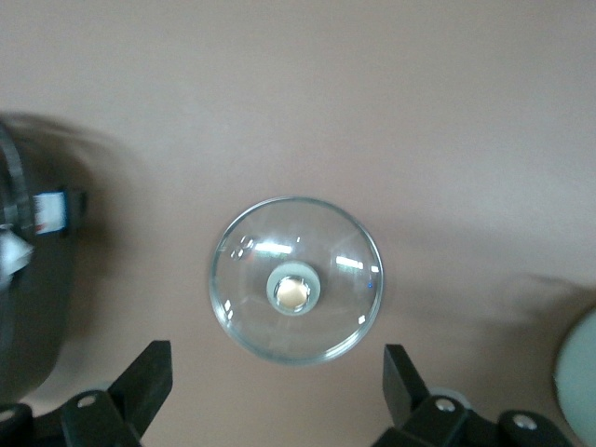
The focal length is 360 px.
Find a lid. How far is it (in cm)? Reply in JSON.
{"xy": [296, 278], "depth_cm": 46.9}
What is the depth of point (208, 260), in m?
0.506
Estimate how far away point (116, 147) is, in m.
0.489
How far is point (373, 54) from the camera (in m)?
0.467
